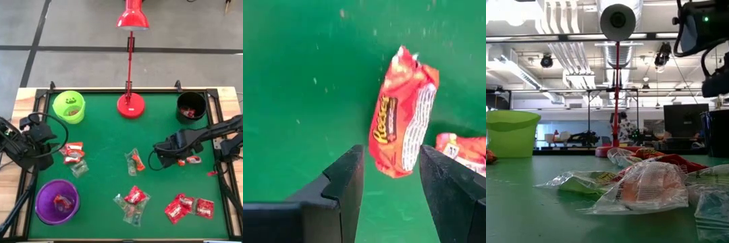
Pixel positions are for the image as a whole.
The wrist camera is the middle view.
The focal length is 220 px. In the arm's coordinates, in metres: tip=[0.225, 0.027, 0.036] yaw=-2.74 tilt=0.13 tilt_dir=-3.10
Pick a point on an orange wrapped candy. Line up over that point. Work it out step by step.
Orange wrapped candy: at (400, 131)
Going straight down, the gripper lands at: (389, 133)
Offset right in the image ~ 0.007 m
Offset up in the image ~ 0.000 m
Image right, in the arm's axes = (cos(yaw), sin(yaw)) = (cos(-2.74), sin(-2.74)) = (-0.920, -0.391)
Image up, in the arm's axes = (-sin(yaw), cos(yaw)) = (0.391, -0.920)
Move = offset right * image right + offset up * image up = 0.007 * (-0.920, -0.391) + 0.000 * (0.391, -0.920) = (-0.006, -0.003) m
Target = tip + move = (0.225, 0.027) + (-0.006, -0.003) = (0.219, 0.024) m
Distance to move = sqrt((-0.006)**2 + (-0.003)**2) = 0.007 m
Lined up to begin with (within 0.02 m)? 0.007 < 0.02, so yes
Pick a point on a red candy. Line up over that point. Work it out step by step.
Red candy: at (473, 152)
Going straight down, the gripper lands at: (389, 133)
Offset right in the image ~ 0.060 m
Offset up in the image ~ -0.020 m
Image right, in the arm's axes = (cos(yaw), sin(yaw)) = (cos(-2.74), sin(-2.74)) = (-0.920, -0.391)
Image up, in the arm's axes = (-sin(yaw), cos(yaw)) = (0.391, -0.920)
Move = offset right * image right + offset up * image up = 0.060 * (-0.920, -0.391) + (-0.020) * (0.391, -0.920) = (-0.063, -0.005) m
Target = tip + move = (0.225, 0.027) + (-0.063, -0.005) = (0.162, 0.022) m
Distance to move = sqrt((-0.063)**2 + (-0.005)**2) = 0.063 m
Lined up to begin with (within 0.02 m)? 0.063 >= 0.02, so no
